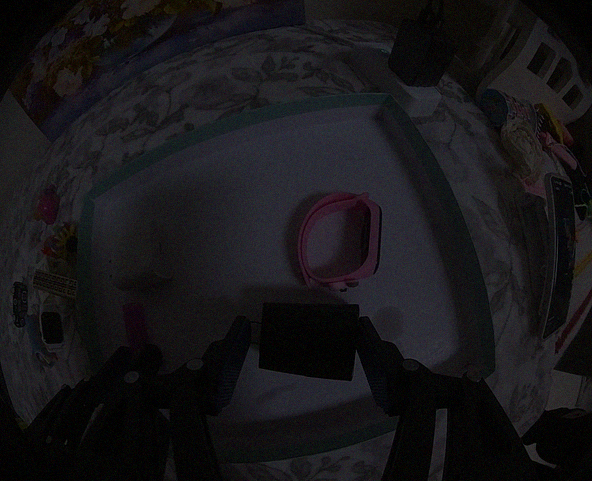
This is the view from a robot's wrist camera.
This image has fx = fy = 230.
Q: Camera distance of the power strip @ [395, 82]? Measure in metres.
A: 0.152 m
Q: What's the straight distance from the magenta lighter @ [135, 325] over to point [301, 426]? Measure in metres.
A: 0.140 m
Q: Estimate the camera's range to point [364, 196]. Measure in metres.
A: 0.133 m
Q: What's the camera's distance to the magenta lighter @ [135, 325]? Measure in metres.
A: 0.132 m
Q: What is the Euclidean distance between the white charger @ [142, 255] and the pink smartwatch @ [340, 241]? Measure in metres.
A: 0.131 m
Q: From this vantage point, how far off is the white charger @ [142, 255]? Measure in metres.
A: 0.122 m
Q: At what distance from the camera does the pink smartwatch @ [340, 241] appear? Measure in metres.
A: 0.147 m
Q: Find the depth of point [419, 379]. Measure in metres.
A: 0.063 m
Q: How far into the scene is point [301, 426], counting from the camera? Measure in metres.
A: 0.126 m
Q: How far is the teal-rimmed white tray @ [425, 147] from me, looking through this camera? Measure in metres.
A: 0.133 m
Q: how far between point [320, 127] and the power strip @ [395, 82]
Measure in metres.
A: 0.095 m
